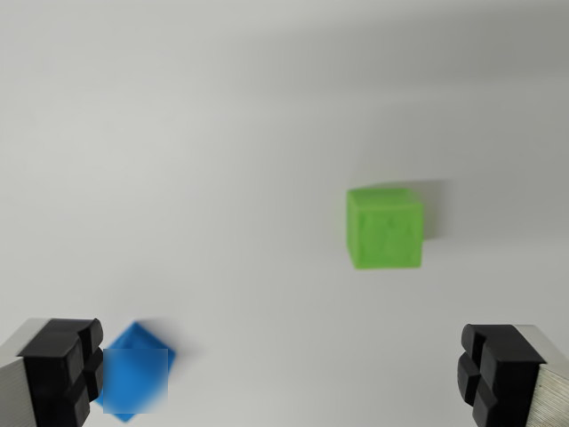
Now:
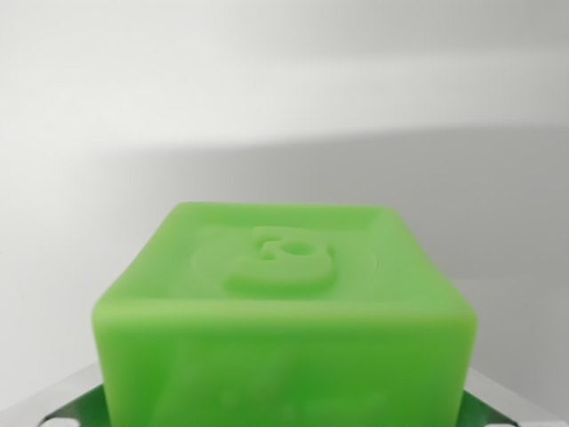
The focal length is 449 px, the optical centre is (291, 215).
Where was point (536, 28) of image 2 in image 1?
[475, 131]
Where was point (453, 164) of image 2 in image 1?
[445, 185]
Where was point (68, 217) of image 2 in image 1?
[284, 215]
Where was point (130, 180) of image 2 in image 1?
[311, 199]
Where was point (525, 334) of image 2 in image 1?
[482, 257]
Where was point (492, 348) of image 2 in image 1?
[467, 264]
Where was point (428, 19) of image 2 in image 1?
[432, 130]
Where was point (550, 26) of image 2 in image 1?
[481, 129]
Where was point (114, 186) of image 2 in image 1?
[304, 201]
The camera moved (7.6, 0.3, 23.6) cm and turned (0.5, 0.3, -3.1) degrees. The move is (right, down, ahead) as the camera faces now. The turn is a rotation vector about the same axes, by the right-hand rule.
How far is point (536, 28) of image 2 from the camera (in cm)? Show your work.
Same point in image 1: (475, 131)
Lens distortion: small
Without the rotation = (475, 131) rotated by (-0.5, -0.3, 3.1) degrees = (476, 145)
Shift in y = 145 − 28 = 117 px
Pixels from centre = 145 − 215 = -70 px
Depth = (focal length × move down − pixels from centre × move ahead) ÷ shift = (449 × 0.3 − (-70) × 23.6) ÷ 117 = (134.7 − (-1652)) ÷ 117 = 1786.7 ÷ 117 = 15.3 cm
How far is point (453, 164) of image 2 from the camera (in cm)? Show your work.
Same point in image 1: (445, 185)
Lens distortion: small
Without the rotation = (445, 185) rotated by (-0.5, -0.3, 3.1) degrees = (444, 197)
Shift in y = 197 − 164 = 33 px
Pixels from centre = 197 − 215 = -18 px
Depth = (focal length × move down − pixels from centre × move ahead) ÷ shift = (449 × 0.3 − (-18) × 23.6) ÷ 33 = (134.7 − (-424.8)) ÷ 33 = 559.5 ÷ 33 = 17.0 cm
